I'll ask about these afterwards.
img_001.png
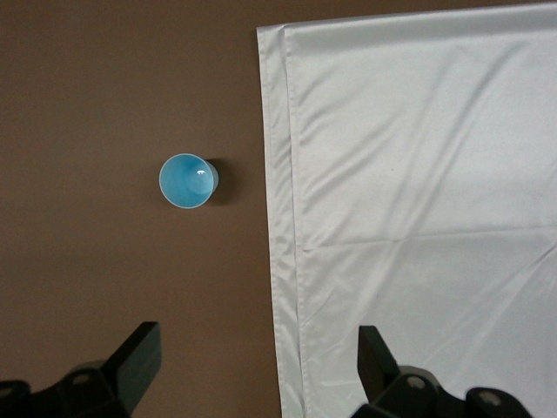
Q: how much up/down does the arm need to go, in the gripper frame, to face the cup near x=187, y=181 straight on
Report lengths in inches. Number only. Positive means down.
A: -3.1
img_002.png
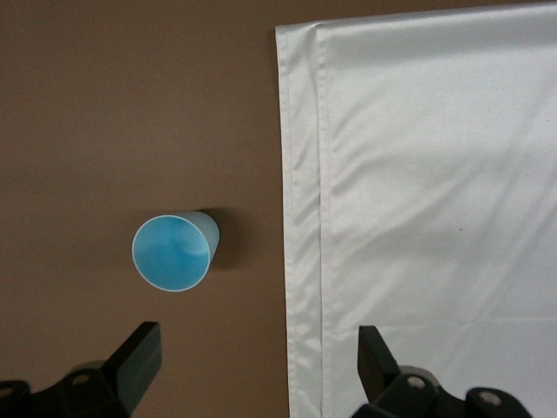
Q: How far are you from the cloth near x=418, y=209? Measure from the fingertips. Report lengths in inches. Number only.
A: 11.1
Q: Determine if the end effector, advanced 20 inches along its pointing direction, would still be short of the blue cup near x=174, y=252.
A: No.
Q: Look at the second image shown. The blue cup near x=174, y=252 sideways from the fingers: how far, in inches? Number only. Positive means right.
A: -4.5
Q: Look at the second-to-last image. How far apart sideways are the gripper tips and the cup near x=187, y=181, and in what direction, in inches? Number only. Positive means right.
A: -5.6
